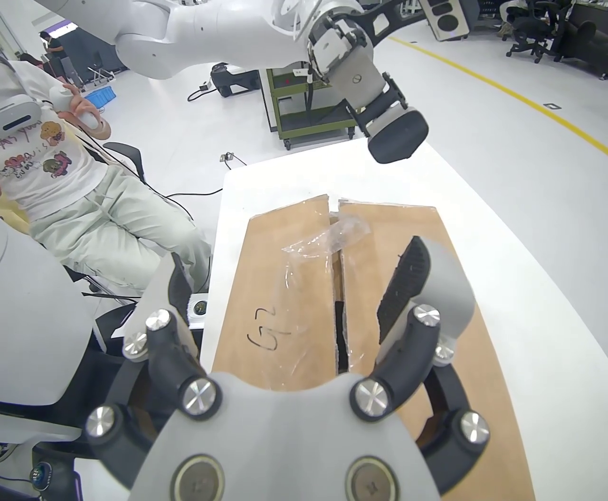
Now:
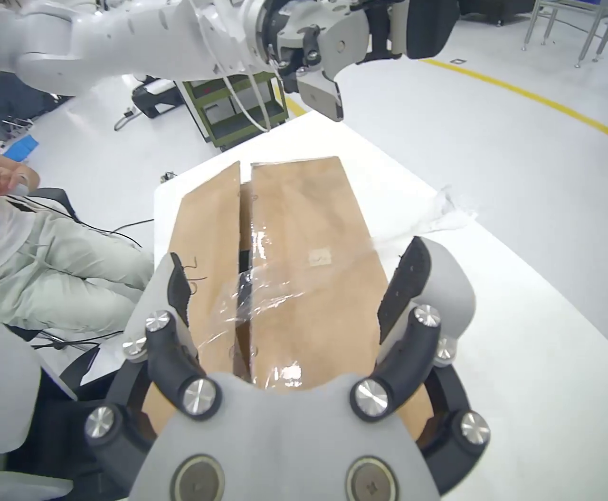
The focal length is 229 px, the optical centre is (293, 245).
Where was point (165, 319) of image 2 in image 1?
on the gripper
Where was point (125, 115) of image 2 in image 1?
[200, 88]
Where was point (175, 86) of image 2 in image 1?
[254, 71]
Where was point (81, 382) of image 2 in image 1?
[113, 335]
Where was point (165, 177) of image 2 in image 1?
[225, 157]
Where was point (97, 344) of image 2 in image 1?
[134, 302]
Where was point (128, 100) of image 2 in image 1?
[206, 76]
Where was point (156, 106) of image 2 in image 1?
[231, 86]
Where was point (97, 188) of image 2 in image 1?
[162, 151]
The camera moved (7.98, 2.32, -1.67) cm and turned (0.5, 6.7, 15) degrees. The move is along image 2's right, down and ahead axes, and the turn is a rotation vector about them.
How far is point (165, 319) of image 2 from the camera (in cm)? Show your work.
Match in image 1: it moves with the camera, so can't triangulate
Depth ≈ 8.1 cm
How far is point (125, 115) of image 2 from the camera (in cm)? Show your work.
Match in image 1: (200, 88)
Lens distortion: too large to triangulate
Depth ≈ 308.5 cm
